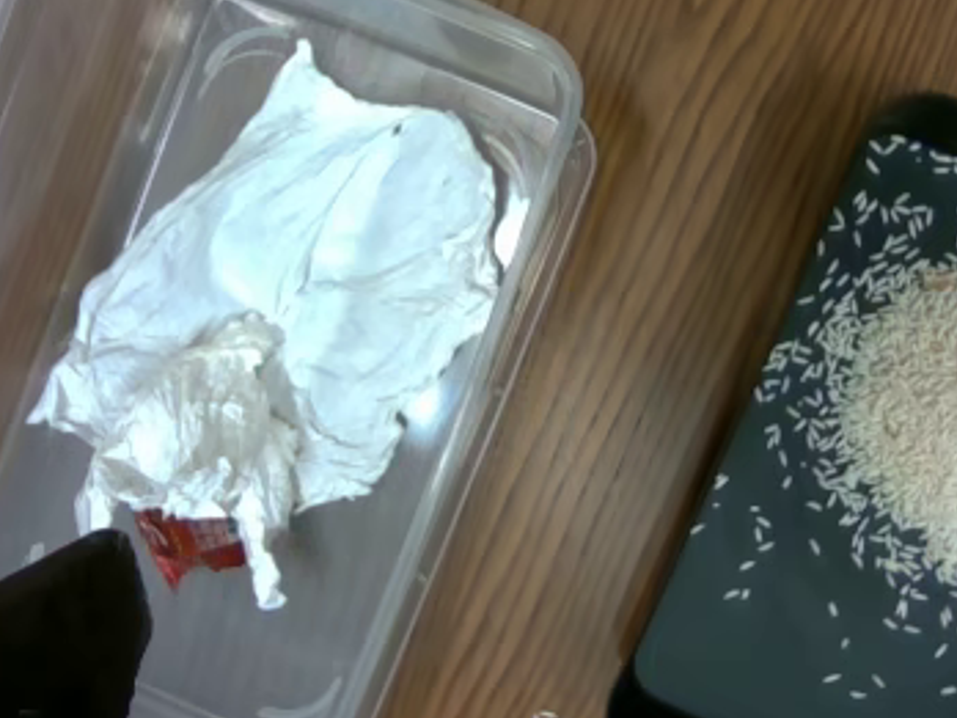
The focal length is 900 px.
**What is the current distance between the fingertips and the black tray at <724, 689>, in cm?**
31.1 centimeters

